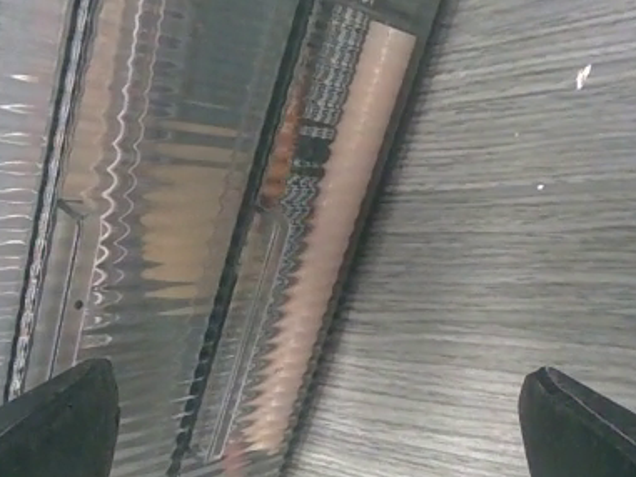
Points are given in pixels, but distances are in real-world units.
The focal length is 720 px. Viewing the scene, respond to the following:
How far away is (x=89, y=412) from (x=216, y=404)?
0.061 meters

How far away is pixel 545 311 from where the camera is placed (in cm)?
18.2

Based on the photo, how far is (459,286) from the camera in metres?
0.197

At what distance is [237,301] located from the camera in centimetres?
18.1

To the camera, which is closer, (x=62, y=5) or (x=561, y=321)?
(x=62, y=5)

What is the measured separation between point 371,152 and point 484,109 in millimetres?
32

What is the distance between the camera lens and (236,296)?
18.0cm

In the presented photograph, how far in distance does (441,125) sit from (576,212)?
0.045m

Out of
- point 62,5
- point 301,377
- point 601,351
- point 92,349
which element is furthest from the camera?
point 301,377

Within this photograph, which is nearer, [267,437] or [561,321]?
[561,321]

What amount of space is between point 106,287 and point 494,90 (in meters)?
0.111

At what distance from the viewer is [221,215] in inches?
6.58

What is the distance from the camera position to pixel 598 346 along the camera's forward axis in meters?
0.174

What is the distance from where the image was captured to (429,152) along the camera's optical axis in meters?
0.204

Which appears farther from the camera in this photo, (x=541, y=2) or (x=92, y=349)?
(x=541, y=2)

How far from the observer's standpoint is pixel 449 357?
0.654 feet

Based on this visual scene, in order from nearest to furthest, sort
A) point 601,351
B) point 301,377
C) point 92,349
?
point 92,349 < point 601,351 < point 301,377

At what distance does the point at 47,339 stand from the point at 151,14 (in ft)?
0.213

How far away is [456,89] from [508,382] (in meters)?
0.080

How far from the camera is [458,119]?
0.198 meters

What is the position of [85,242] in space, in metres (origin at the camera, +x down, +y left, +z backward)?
(0.001, 0.045, -0.141)

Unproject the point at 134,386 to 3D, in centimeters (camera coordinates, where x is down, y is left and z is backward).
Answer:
(3.4, 4.3, -16.6)

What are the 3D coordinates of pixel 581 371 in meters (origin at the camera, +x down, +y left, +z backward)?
(0.033, -0.066, -0.176)
